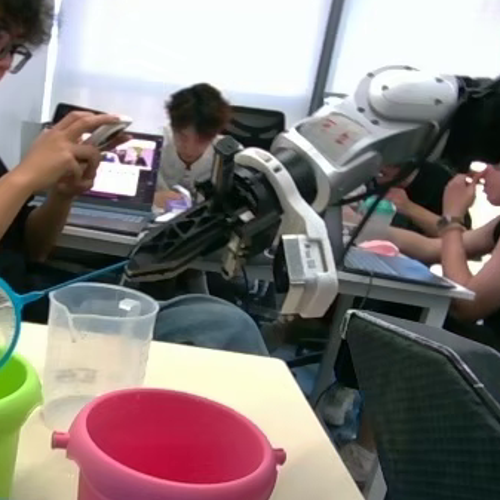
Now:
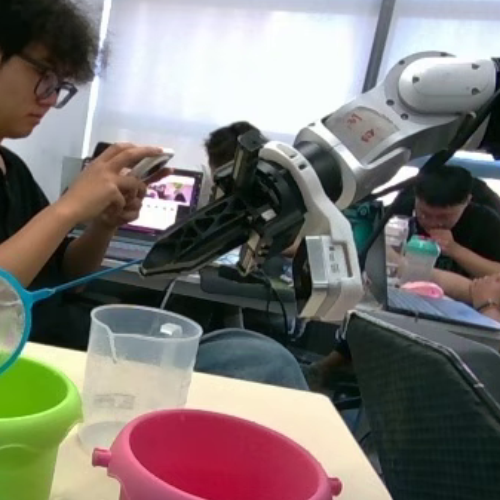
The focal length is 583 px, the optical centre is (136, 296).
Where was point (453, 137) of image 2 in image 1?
moved
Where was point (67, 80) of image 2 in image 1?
[21, 43]
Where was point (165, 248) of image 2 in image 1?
moved
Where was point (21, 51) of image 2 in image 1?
out of view
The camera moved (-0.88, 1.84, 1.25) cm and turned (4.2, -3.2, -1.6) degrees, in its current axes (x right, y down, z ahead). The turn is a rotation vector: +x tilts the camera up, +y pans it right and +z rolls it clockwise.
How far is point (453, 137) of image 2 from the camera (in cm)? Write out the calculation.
Match in image 1: it moved, so can't triangulate
Depth by eye ≈ 36.4 cm
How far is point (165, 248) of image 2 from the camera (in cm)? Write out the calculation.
Match in image 1: it moved, so can't triangulate
Depth by eye ≈ 37.1 cm
